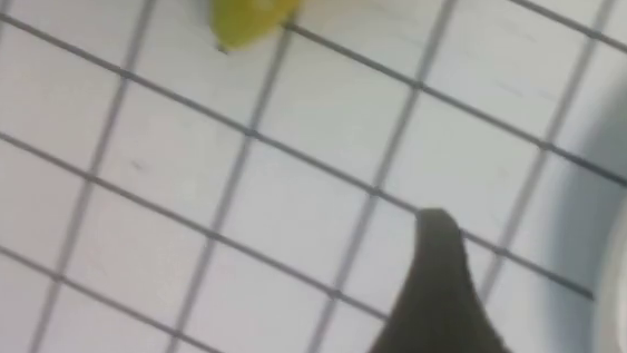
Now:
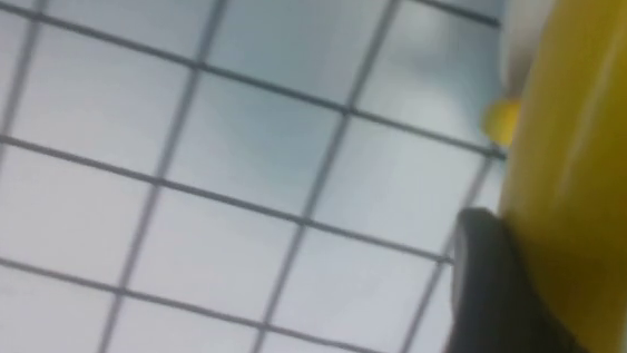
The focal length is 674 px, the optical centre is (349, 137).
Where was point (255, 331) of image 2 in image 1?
out of view
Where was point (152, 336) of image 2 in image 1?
out of view
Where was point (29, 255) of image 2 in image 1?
out of view
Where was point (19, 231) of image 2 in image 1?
out of view
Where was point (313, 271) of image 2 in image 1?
out of view
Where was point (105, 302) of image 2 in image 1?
out of view
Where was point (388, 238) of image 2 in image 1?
out of view
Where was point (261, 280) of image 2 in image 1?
out of view
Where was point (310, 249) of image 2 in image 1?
out of view
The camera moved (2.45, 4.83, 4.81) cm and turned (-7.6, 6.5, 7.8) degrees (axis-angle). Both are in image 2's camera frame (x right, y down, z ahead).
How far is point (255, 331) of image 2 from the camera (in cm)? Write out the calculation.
Same point in image 1: out of view, so can't triangulate
Estimated depth ≈ 23.1 cm
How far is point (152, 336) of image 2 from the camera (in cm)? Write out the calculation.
Same point in image 1: out of view, so can't triangulate
Estimated depth ≈ 23.0 cm
